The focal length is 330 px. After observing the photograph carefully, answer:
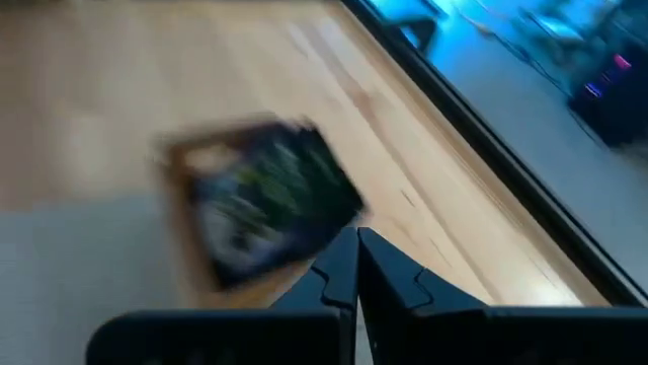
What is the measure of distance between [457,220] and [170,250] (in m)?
0.212

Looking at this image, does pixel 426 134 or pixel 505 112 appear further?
pixel 505 112

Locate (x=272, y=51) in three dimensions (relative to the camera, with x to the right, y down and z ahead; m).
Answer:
(-0.061, -0.138, 0.341)

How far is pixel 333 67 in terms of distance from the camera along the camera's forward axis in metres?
0.352

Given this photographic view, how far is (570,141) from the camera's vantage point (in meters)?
2.098

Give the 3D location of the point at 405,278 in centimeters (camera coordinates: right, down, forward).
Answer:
(1.6, 2.0, 7.0)

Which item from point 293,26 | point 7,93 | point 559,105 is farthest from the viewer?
point 559,105

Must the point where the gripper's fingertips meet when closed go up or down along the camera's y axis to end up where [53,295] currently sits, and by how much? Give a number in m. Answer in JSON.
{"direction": "down", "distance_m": 0.038}

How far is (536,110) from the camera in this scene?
86.92 inches

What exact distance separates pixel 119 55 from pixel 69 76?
0.146 ft

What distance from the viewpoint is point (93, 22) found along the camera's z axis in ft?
0.962

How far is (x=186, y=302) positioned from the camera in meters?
0.177

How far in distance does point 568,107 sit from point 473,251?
2.628 metres

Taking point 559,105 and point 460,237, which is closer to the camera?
point 460,237

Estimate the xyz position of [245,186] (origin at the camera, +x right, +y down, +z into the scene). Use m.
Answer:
(-0.043, 0.001, 0.165)

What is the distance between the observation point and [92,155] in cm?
21.5

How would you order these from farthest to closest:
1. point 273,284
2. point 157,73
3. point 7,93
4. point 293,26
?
point 293,26 → point 157,73 → point 7,93 → point 273,284

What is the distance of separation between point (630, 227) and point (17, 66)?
7.836 ft

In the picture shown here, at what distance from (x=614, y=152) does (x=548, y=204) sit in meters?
2.410

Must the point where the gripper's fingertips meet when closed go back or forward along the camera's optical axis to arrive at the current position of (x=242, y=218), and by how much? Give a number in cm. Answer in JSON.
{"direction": "forward", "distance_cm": 5.1}

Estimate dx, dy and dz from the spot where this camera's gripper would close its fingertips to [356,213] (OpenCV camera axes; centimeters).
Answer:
(0.2, -0.4, 4.9)

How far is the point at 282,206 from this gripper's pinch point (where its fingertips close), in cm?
6.0

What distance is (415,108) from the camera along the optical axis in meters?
0.346

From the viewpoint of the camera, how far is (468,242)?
25.8cm

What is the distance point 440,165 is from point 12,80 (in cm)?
34.2

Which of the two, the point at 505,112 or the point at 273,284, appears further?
the point at 505,112

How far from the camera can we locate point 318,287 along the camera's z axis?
65 mm
